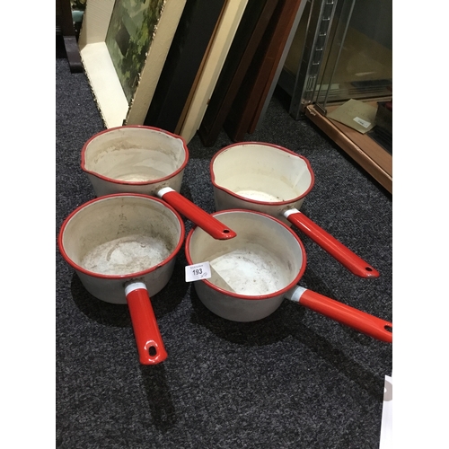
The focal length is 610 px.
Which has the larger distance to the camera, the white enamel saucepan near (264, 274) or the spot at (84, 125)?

the spot at (84, 125)

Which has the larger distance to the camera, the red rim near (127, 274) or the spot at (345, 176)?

the spot at (345, 176)

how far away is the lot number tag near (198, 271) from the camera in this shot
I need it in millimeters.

840 mm

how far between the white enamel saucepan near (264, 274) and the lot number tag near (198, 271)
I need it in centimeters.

15.9 cm

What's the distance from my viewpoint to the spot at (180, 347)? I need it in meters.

0.878 m

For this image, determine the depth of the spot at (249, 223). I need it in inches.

37.6 in

